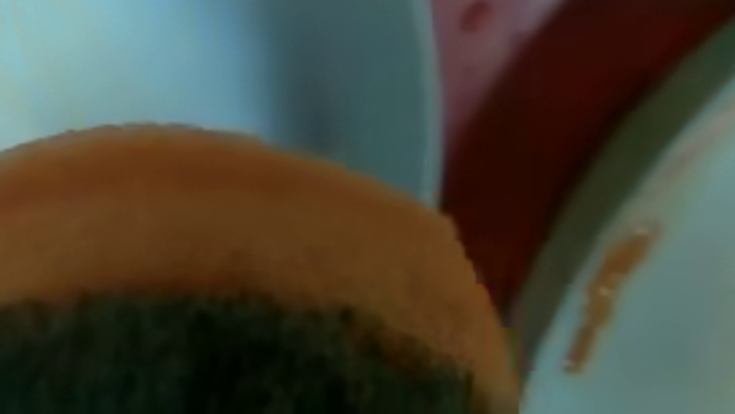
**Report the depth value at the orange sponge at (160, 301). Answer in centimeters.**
Approximately 6.4 centimeters.

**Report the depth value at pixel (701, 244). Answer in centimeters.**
Approximately 20.1 centimeters.

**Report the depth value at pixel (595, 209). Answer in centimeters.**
Approximately 17.5 centimeters.

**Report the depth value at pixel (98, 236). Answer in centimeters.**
Approximately 6.8 centimeters.

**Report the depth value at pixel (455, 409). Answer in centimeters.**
Approximately 7.6 centimeters.

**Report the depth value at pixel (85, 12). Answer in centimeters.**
Approximately 11.6 centimeters.

